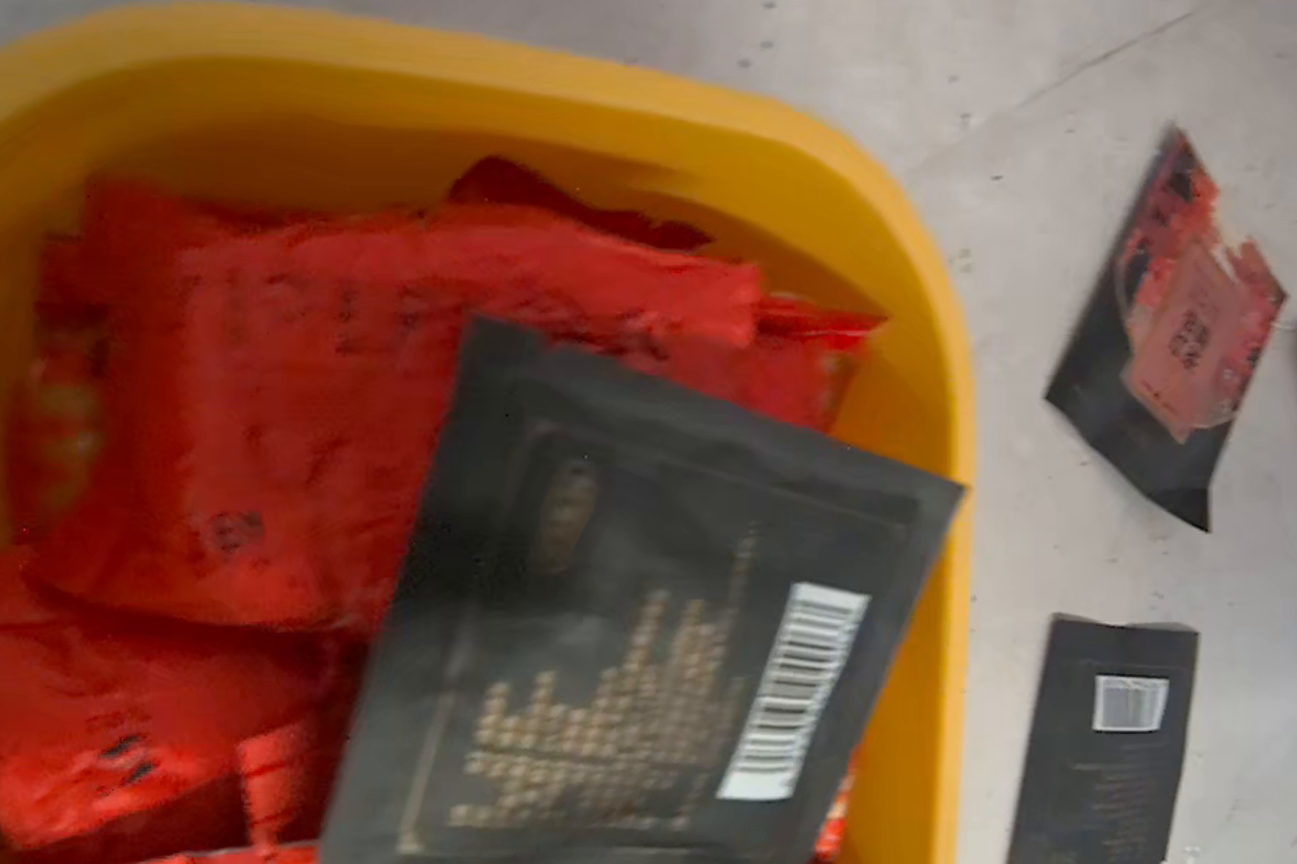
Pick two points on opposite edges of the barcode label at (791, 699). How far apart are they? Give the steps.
Real size ≈ 3.6 cm
Edges: (755, 801), (832, 587)
Size in the image = √((832 - 755)² + (801 - 587)²) = 227 px
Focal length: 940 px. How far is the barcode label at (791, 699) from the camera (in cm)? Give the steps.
Distance from the camera = focal length · real size / size in the image = 940 · 3.6 / 227 = 14.9 cm
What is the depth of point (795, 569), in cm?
14.4
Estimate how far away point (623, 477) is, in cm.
12.5
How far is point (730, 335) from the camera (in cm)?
14.3
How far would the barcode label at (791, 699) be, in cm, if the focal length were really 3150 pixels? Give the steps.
Distance from the camera = focal length · real size / size in the image = 3150 · 3.6 / 227 = 50.0 cm
